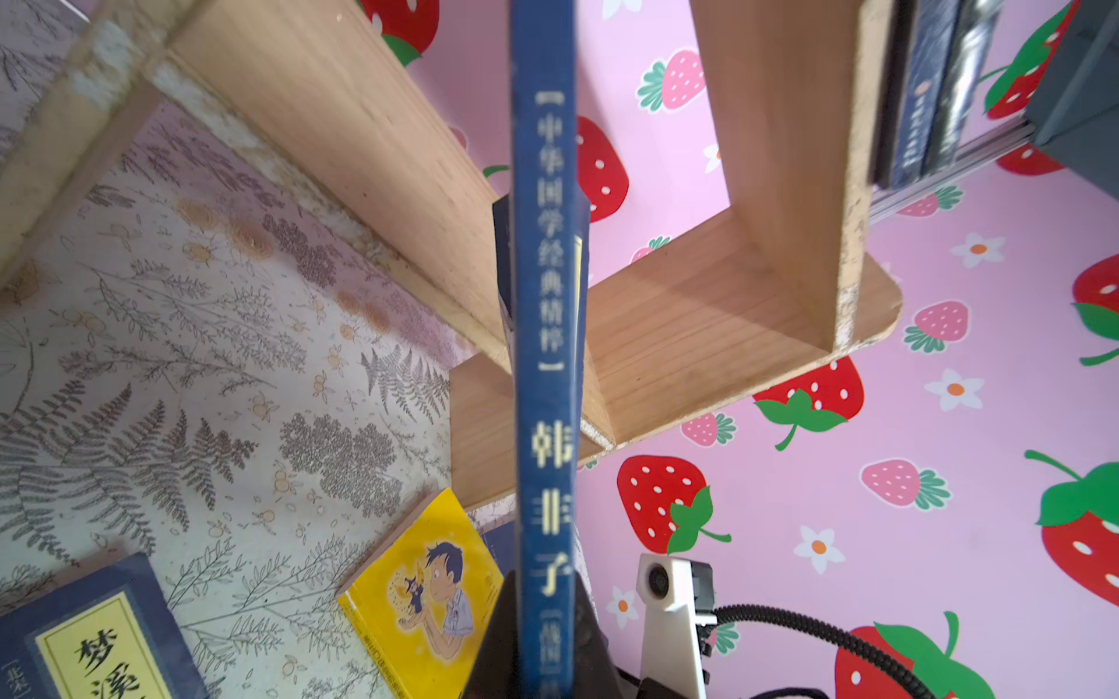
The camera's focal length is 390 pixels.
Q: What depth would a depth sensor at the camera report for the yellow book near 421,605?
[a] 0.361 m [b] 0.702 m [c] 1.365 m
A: [a] 0.361 m
